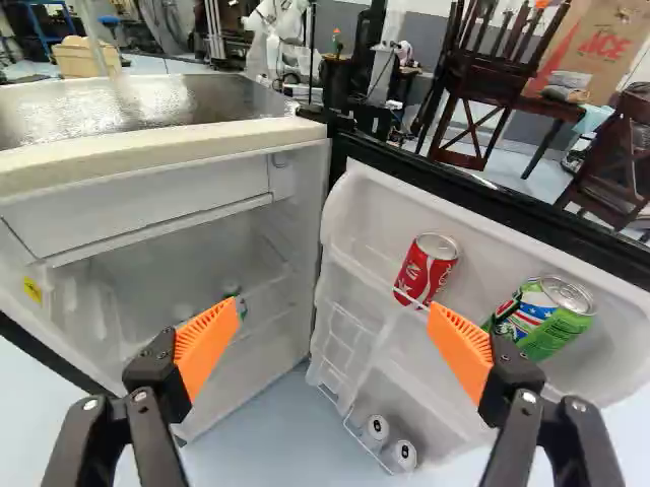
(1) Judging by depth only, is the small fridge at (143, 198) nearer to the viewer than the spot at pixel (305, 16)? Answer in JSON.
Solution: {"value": true}
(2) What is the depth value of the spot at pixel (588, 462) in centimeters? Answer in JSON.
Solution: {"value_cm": 7.8}
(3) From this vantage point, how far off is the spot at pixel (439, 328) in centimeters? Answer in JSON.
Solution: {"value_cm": 16.8}
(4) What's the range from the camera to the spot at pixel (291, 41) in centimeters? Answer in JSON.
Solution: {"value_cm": 210.0}
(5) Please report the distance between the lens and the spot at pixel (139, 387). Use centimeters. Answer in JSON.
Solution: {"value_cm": 10.2}
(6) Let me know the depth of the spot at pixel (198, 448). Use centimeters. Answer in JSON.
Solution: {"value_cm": 66.3}
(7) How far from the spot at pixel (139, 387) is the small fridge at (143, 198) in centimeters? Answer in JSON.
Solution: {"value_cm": 31.5}
